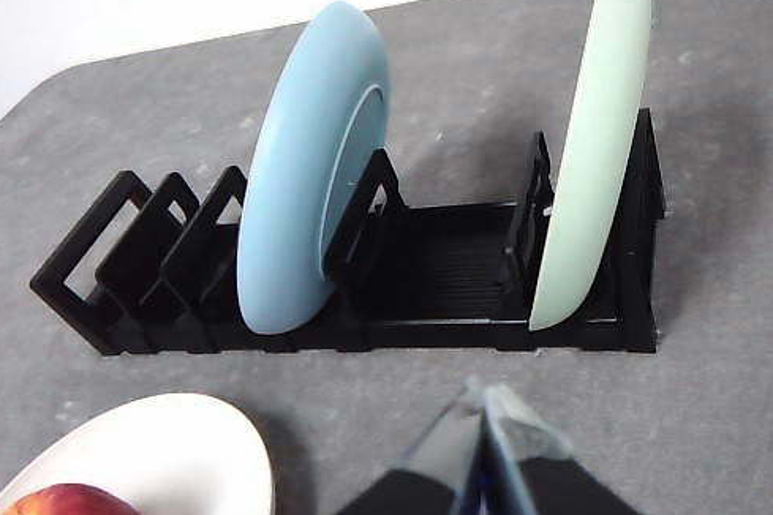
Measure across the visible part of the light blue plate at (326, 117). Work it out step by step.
True size ≈ 17.9 cm
Edges: (253, 331), (364, 17)
Size in pixels = √((364 - 253)² + (331 - 17)²) = 333 px
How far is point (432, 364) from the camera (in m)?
0.430
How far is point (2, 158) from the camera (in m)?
0.832
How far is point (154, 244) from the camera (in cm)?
52.4
